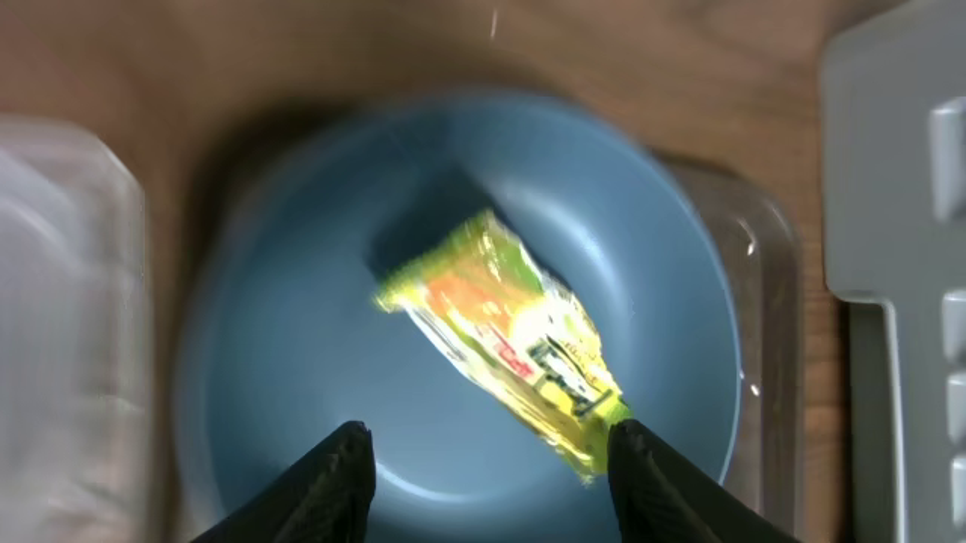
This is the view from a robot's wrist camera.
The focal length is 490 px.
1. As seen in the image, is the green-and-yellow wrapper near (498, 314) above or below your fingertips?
Above.
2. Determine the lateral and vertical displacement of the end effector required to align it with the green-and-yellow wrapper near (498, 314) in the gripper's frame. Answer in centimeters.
0.6 centimeters right; 3.2 centimeters down.
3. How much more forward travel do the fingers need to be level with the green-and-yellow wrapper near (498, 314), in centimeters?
Roughly 10.3 centimeters.
